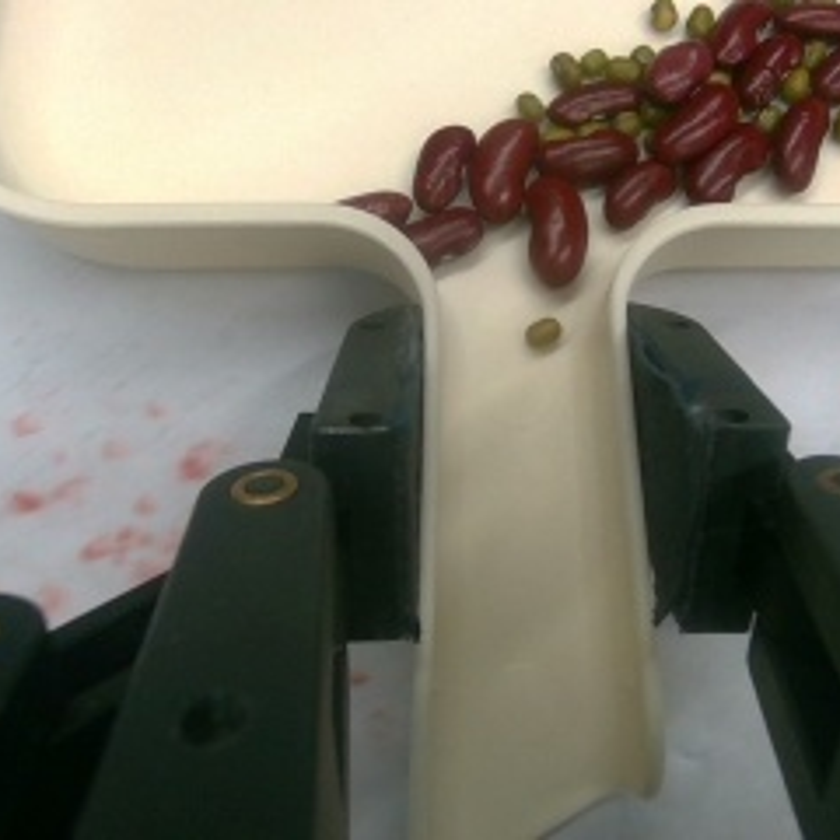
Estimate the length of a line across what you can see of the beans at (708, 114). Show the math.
Physical size ≈ 1.4 cm
Edges: (664, 159), (734, 90)
Apparent size = √((734 - 664)² + (159 - 90)²) = 98 px
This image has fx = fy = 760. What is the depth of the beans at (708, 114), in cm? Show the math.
Distance from the camera = focal length · physical size / apparent size = 760 · 1.4 / 98 = 10.9 cm
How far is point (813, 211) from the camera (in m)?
0.092
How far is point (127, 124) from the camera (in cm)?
11.4
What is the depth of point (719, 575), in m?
0.074
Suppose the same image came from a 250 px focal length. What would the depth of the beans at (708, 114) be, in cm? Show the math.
Distance from the camera = focal length · physical size / apparent size = 250 · 1.4 / 98 = 3.6 cm
